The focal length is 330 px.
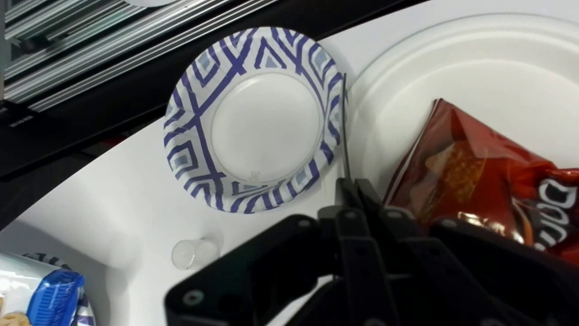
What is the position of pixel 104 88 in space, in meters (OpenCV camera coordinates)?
(-0.199, -0.081, 0.353)

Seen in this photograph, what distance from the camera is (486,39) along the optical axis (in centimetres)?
24.0

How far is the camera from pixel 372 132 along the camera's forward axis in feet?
0.840

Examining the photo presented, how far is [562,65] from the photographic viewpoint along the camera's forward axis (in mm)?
226

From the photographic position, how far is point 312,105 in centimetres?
27.7

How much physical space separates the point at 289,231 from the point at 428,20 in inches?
9.34

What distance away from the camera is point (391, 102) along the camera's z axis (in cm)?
25.8

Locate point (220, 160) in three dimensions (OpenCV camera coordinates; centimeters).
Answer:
(-6.2, -0.3, 28.9)

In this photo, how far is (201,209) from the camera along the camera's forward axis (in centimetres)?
28.8

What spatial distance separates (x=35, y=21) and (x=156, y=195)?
24.0cm

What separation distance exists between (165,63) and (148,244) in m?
0.179

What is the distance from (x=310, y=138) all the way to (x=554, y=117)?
0.169 metres

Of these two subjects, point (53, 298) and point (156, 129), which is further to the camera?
point (156, 129)

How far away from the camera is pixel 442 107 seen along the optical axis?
0.231 meters

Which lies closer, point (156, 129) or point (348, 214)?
point (348, 214)

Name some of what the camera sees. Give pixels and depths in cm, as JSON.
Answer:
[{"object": "slender grey metal spoon", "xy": [344, 131], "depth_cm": 22.4}, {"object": "purple-patterned paper dish", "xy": [267, 129], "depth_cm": 28.5}]

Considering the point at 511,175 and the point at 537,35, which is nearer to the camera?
the point at 511,175

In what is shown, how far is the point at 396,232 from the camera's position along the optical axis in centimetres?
11.6
